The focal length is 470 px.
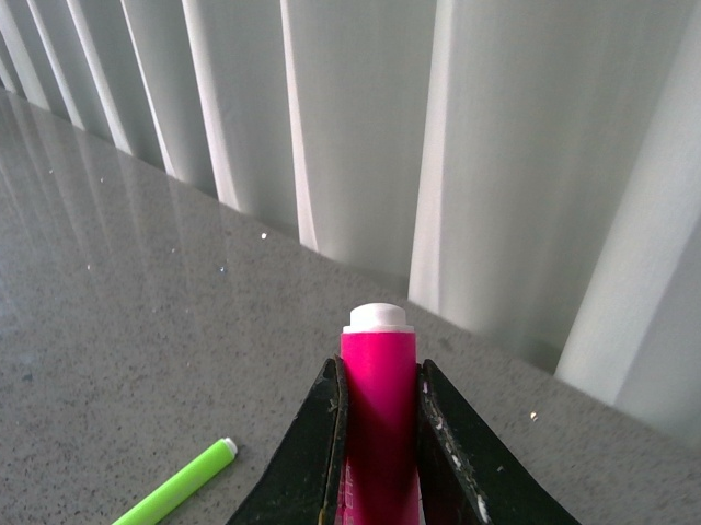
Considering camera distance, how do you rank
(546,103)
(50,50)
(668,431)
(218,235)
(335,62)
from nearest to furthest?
1. (546,103)
2. (668,431)
3. (335,62)
4. (218,235)
5. (50,50)

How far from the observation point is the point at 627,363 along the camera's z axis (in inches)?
12.67

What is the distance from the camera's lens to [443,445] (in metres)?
0.073

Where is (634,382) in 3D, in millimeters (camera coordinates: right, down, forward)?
(192, 81, 327)

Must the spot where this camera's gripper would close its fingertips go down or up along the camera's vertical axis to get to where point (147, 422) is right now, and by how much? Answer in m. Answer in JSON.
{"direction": "down", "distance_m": 0.094}

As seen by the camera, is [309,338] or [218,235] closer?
[309,338]

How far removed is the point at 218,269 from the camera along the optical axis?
1.673 feet

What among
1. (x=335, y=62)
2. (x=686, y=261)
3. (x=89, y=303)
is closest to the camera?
(x=686, y=261)

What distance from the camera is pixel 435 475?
77 mm

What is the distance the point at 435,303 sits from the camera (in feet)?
1.406

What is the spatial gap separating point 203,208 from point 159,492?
16.87 inches

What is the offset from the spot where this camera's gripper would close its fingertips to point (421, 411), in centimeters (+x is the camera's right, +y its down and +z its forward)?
(0.9, 0.2, -1.8)

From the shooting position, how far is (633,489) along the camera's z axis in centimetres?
29.4

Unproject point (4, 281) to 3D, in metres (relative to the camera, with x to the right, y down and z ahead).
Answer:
(-0.376, 0.021, 0.494)

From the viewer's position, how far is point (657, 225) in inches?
10.49

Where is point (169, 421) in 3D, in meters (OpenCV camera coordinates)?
(-0.134, 0.117, 0.338)

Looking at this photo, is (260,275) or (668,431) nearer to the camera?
(668,431)

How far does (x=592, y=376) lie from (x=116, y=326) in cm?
40.2

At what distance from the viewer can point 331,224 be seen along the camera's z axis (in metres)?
0.506

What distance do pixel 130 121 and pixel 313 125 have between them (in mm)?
448

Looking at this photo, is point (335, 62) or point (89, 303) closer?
point (335, 62)

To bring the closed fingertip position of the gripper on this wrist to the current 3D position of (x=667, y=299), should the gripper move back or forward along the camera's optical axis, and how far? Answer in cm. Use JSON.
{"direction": "forward", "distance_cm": 18.3}

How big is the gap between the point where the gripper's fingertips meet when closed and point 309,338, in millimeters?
322

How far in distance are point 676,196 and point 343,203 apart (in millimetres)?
295

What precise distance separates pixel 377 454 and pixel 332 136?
39.1 cm

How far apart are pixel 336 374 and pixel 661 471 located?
313 mm

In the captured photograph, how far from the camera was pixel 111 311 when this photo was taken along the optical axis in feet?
1.466
